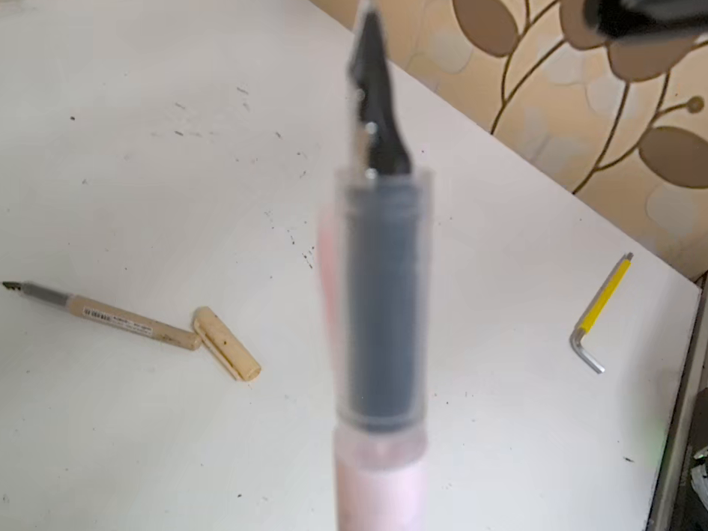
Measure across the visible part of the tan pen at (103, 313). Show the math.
True size: about 12.5 cm
Endpoints: (3, 281), (200, 344)
Apparent size = sqrt((200 - 3)^2 + (344 - 281)^2) = 207 px
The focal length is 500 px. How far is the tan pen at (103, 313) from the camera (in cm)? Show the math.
Depth = focal length * true size / apparent size = 500 * 12.5 / 207 = 30.2 cm
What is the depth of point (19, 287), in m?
0.31
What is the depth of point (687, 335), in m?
0.52
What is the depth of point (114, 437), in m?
0.29
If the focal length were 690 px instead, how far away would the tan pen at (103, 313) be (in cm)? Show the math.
Depth = focal length * true size / apparent size = 690 * 12.5 / 207 = 41.7 cm
